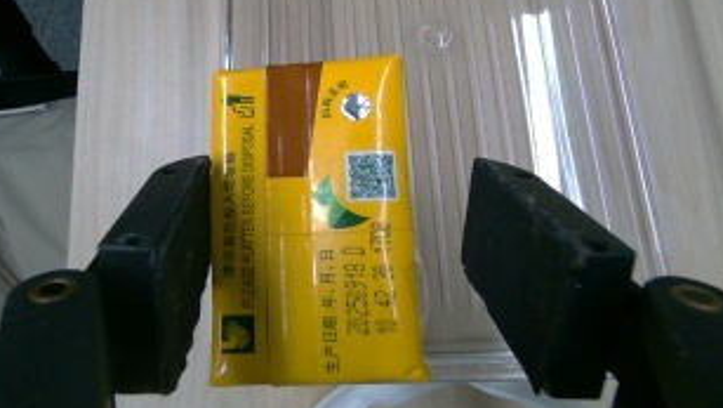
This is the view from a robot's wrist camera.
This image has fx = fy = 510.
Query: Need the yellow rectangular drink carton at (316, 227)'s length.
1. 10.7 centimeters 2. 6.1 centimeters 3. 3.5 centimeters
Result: 2.
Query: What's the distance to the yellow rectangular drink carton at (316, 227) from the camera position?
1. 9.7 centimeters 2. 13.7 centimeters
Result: 1.
